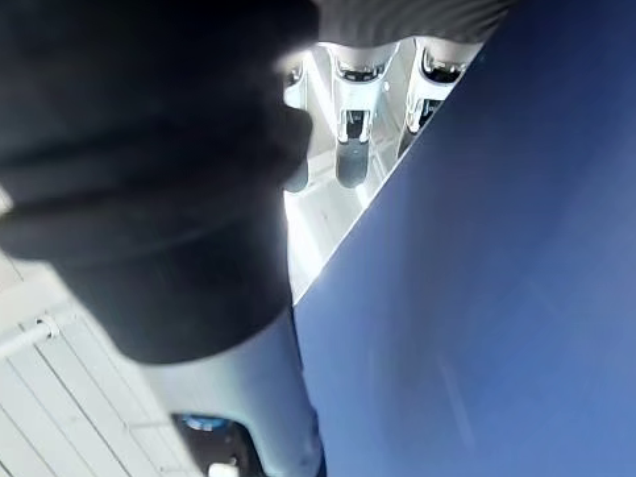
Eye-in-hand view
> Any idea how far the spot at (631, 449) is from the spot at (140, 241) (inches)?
Measured point to point, the spot at (631, 449) and the spot at (140, 241) are 3.3 in apart.
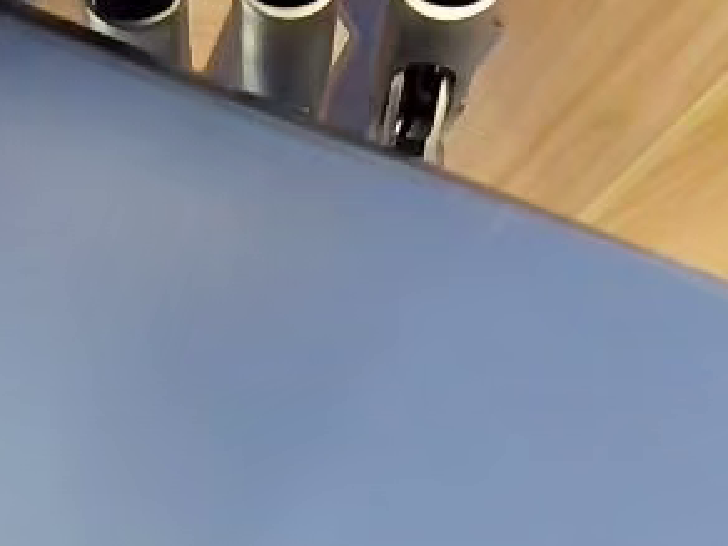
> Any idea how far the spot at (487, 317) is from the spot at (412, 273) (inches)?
Measured point to point, the spot at (487, 317) and the spot at (412, 273) are 0.4 in apart.
